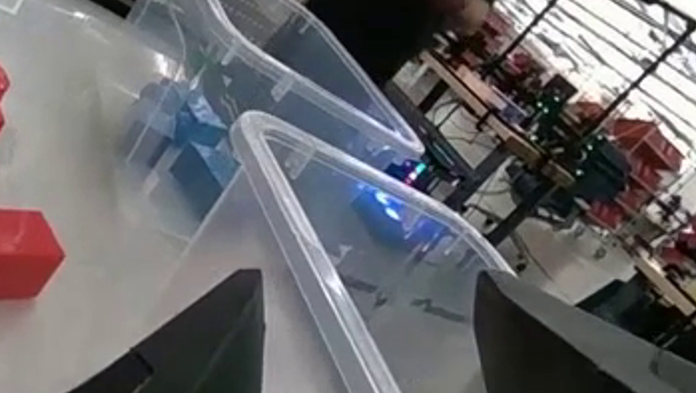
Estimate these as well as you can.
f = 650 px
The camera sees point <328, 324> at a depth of 18.5 cm.
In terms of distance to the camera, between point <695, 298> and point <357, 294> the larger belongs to point <695, 298>.
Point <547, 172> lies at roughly 352.1 cm from the camera.
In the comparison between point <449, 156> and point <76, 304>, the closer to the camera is point <76, 304>.
